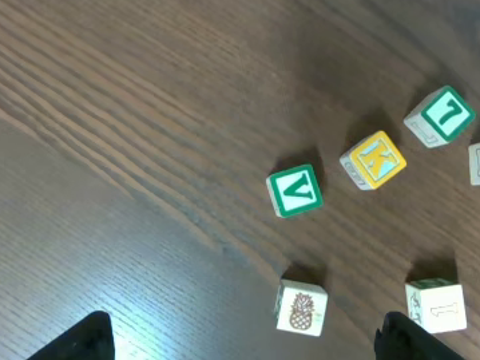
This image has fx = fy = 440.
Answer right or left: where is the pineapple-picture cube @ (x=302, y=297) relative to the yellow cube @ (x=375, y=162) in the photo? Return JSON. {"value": "left"}
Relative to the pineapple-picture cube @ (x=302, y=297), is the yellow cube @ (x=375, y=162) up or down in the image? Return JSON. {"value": "up"}
